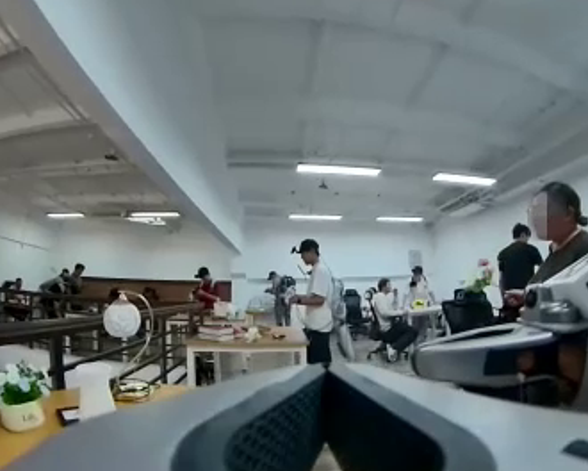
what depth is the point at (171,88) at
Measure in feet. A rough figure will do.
7 ft from the camera.
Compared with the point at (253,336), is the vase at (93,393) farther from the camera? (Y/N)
N.
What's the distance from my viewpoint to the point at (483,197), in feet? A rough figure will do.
Around 15 ft.
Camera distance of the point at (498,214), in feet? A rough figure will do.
It's 15 ft away.
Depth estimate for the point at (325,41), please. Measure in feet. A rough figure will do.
About 8 ft from the camera.
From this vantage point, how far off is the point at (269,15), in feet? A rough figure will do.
Close to 7 ft.
